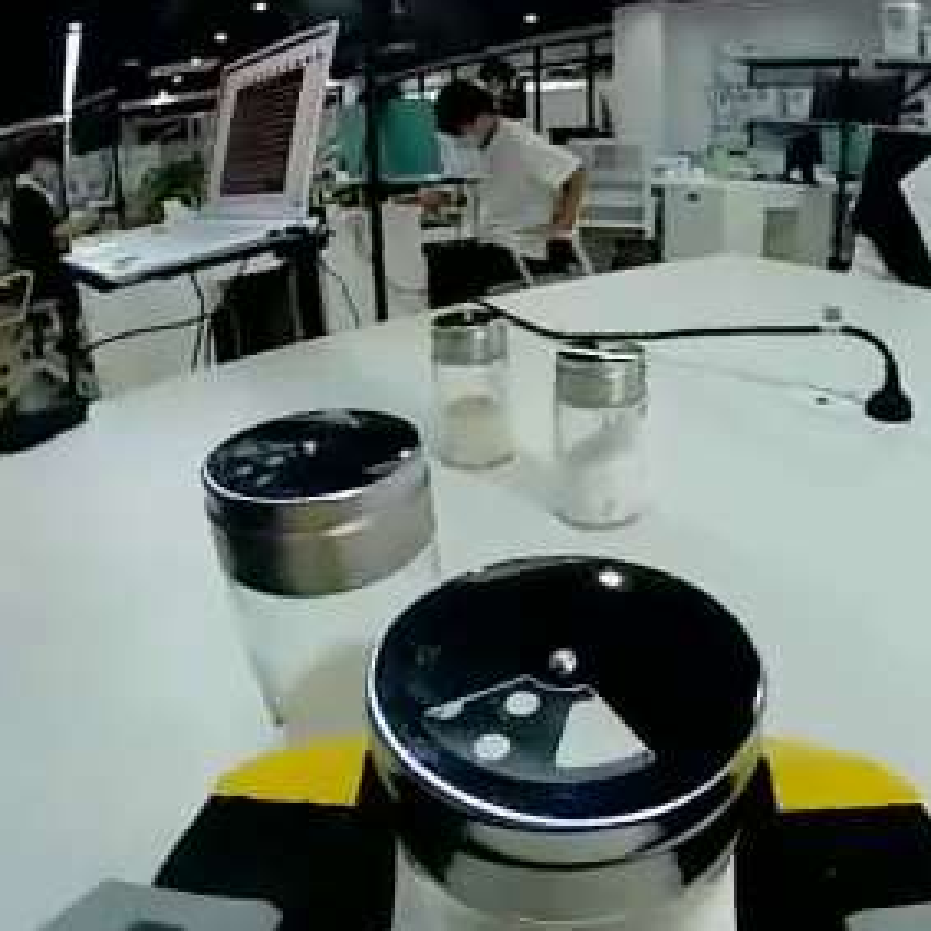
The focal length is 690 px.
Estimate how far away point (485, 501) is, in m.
0.378
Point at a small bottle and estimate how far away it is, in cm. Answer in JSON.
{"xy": [597, 376], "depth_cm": 32.2}
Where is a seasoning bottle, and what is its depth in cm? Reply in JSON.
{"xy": [320, 498], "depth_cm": 13.1}
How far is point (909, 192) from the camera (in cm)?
109.8
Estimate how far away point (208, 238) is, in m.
0.704
